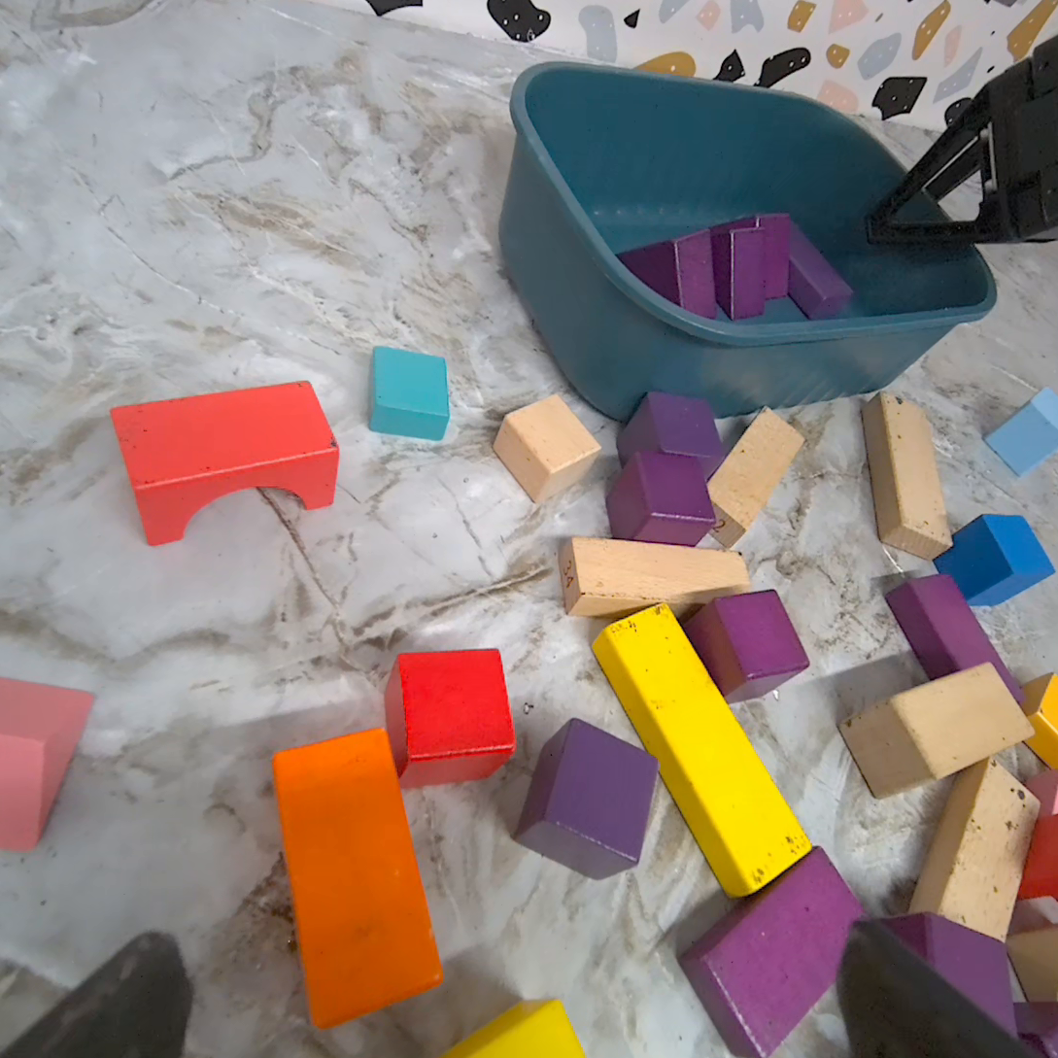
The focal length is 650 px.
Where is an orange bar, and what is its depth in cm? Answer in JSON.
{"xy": [359, 901], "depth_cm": 15.1}
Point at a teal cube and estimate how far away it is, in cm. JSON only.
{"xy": [404, 375], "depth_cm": 24.3}
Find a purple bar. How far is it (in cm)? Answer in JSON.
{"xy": [942, 630], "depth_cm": 27.2}
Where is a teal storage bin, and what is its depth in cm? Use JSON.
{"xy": [651, 156], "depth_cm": 35.6}
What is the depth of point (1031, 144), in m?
0.28
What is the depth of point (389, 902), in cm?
15.2
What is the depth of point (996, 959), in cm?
19.5
